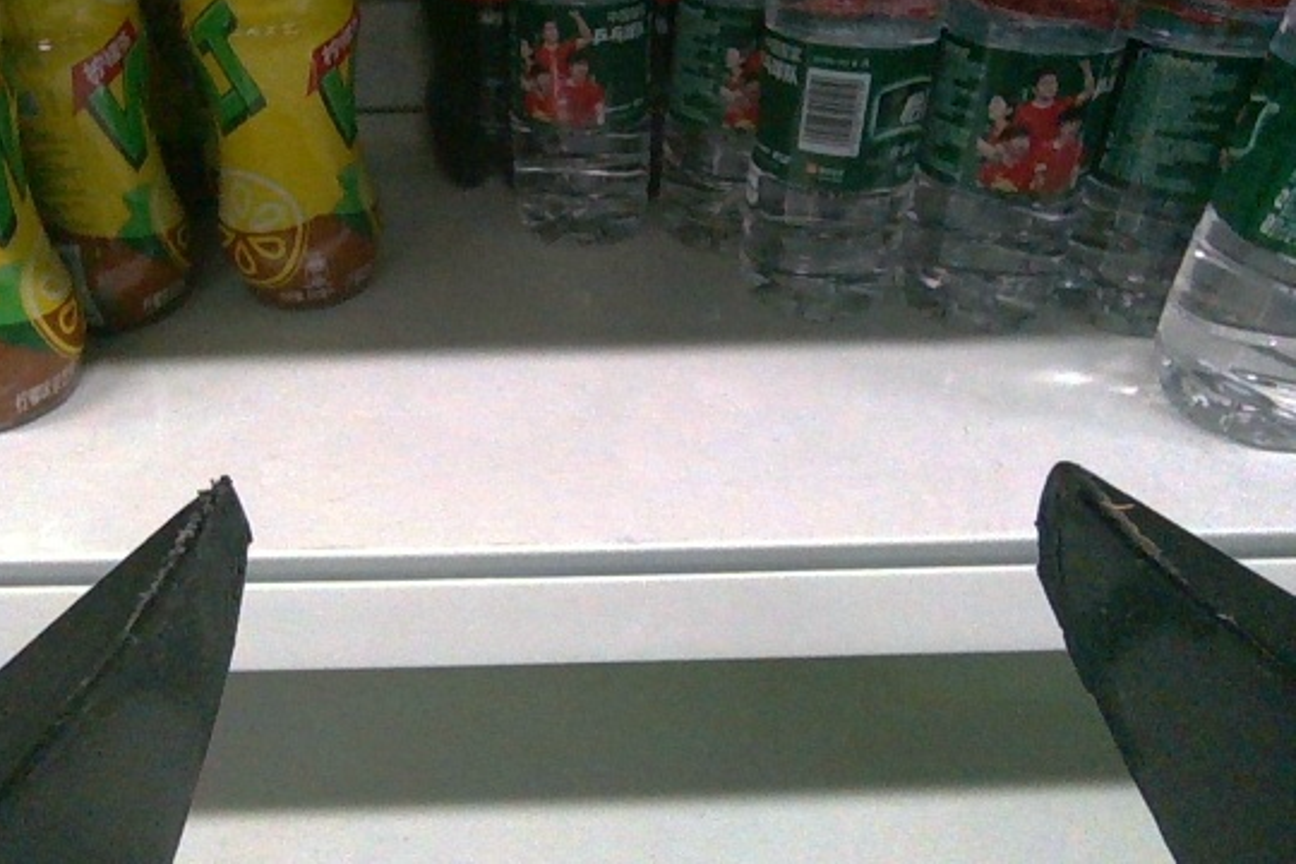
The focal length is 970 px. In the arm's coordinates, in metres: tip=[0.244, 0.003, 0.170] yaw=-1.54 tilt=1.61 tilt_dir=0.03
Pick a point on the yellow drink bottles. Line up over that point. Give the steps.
Yellow drink bottles: pixel (51, 49)
Where the gripper would land: below the image
Error right in the image ≈ -0.174 m
Error up in the image ≈ 0.248 m
Image right, in the arm's axes = (cos(yaw), sin(yaw)) = (cos(-1.54), sin(-1.54)) = (0.031, -1.000)
Image up, in the arm's axes = (-sin(yaw), cos(yaw)) = (1.000, 0.031)
Move = error right × image right + error up × image up = -0.174 × (0.031, -1.000) + 0.248 × (1.000, 0.031) = (0.243, 0.182) m
New position = tip + move = (0.244, 0.003) + (0.243, 0.182) = (0.487, 0.185) m
Distance to move = √(0.243² + 0.182²) = 0.304 m
Already lined up (within 0.02 m)? 0.304 ≥ 0.02, so no
